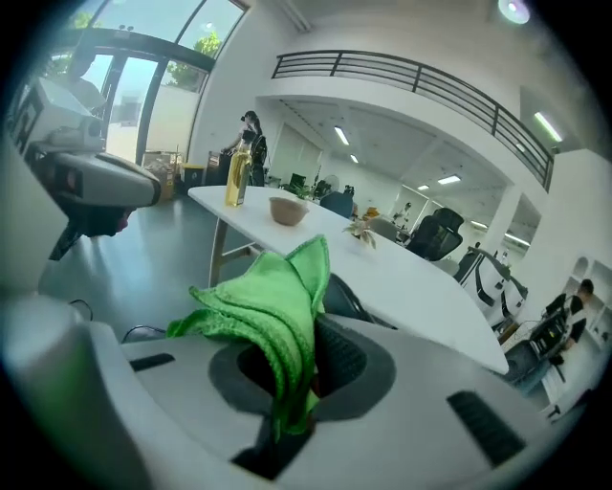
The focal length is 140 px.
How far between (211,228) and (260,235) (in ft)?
5.618

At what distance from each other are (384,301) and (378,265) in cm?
14.6

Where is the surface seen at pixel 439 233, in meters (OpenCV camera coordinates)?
(1.208, -0.080, 1.030)

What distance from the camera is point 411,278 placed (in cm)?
37.0

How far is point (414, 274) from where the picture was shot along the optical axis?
1.326 ft

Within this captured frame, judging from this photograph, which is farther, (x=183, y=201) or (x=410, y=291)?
(x=183, y=201)

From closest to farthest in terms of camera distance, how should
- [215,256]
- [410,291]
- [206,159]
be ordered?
1. [410,291]
2. [215,256]
3. [206,159]

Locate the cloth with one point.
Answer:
(272, 311)

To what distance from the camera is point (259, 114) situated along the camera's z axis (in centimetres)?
261.9

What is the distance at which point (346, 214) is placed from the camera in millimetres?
1654

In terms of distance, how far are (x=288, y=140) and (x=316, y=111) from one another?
1355 mm

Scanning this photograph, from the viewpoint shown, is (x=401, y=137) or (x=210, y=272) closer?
(x=210, y=272)

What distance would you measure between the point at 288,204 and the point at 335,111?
3560mm

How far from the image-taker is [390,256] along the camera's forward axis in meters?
0.473

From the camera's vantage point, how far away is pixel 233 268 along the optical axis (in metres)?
1.256

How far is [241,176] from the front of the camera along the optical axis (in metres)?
0.336

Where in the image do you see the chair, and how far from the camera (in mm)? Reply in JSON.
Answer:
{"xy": [345, 299], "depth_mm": 142}

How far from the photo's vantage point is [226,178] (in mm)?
2261

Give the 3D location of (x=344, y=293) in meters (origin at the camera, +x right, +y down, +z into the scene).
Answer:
(0.042, 0.054, 0.148)
